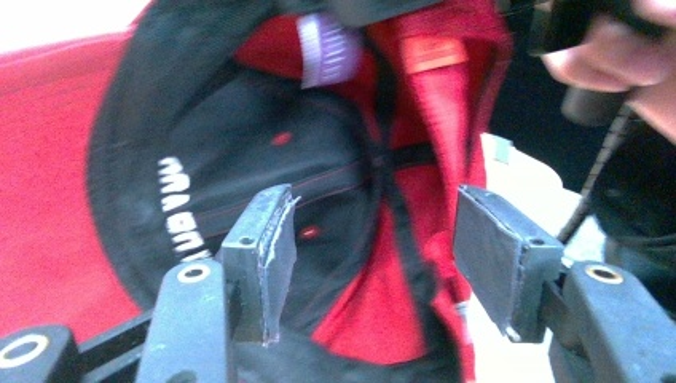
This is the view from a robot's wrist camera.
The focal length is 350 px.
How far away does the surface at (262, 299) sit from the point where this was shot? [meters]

0.071 meters

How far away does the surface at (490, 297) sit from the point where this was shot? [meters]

0.081 meters

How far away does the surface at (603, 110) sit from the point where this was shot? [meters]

0.164 meters

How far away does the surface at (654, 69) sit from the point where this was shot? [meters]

0.131 meters

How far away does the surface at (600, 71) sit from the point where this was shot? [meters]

0.144 meters

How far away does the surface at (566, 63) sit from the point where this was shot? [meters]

0.150 meters

